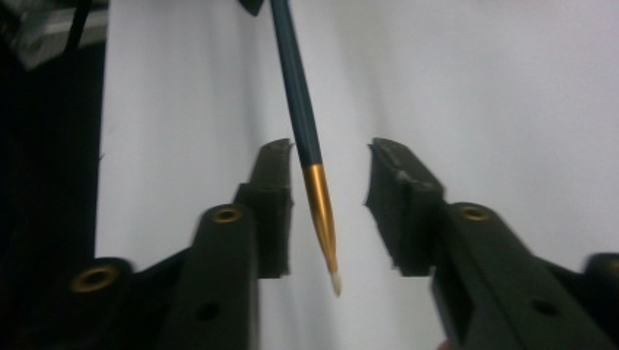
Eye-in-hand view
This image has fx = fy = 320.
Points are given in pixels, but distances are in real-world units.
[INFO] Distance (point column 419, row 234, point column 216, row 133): 0.157 metres
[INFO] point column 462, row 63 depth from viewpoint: 0.216 metres
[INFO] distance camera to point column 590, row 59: 0.215 metres
